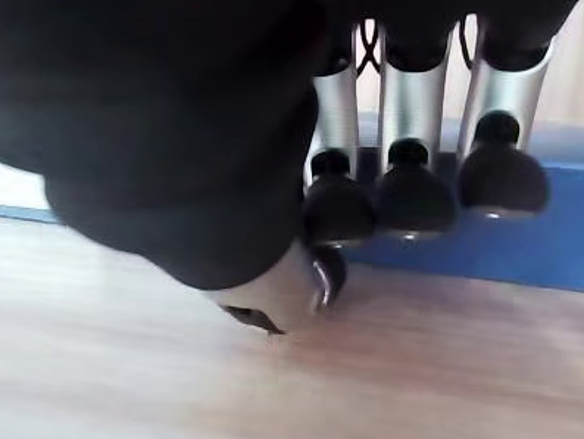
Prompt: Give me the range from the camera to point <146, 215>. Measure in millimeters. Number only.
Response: 78

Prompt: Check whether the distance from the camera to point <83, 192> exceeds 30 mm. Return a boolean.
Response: true

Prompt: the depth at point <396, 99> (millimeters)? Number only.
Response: 132

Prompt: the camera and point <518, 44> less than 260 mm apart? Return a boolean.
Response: true

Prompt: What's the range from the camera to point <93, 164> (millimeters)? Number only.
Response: 68

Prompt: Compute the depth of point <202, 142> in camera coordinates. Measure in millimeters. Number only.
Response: 68

